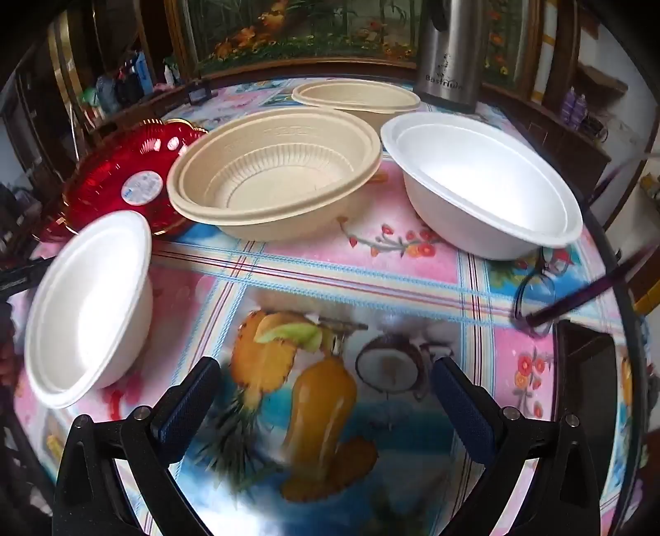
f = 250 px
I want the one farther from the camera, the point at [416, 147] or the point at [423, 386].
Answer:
The point at [416, 147] is deeper.
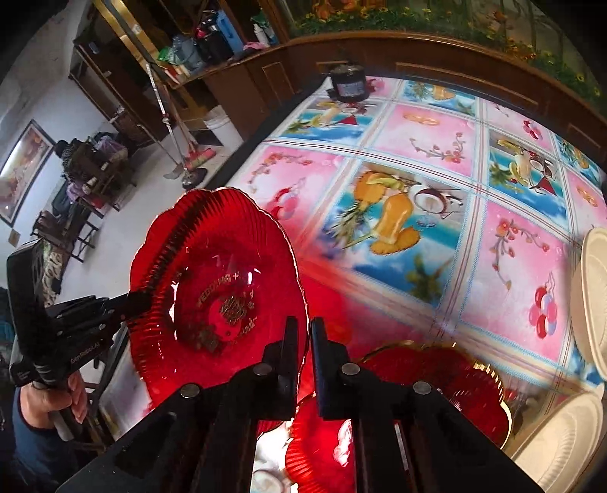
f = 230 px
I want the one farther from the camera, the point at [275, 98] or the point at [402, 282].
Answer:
The point at [275, 98] is deeper.
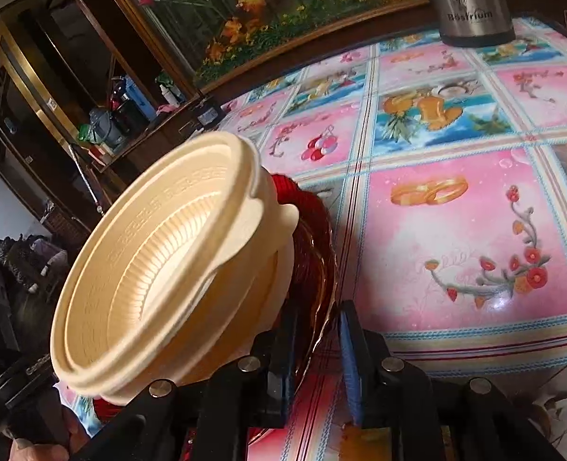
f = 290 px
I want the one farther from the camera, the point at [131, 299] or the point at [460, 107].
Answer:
The point at [460, 107] is deeper.
